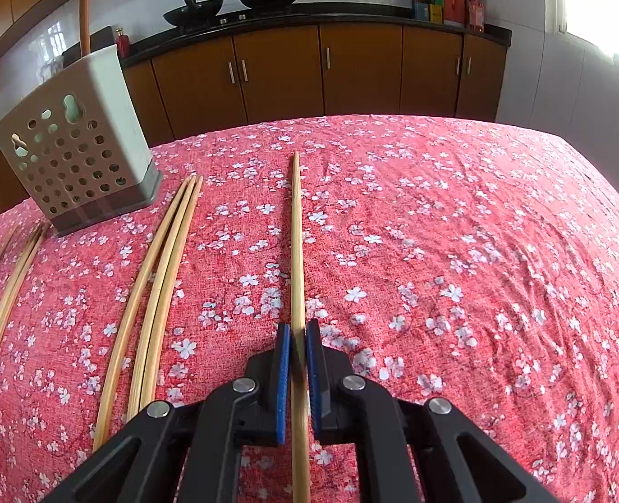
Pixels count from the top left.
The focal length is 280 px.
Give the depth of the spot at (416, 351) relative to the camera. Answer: 12 centimeters.
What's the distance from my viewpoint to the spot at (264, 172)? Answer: 23 centimeters.
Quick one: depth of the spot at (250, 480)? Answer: 8 centimeters.
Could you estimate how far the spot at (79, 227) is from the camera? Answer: 20 centimeters.
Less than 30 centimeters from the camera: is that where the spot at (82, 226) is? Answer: Yes.
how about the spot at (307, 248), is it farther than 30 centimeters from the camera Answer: No.
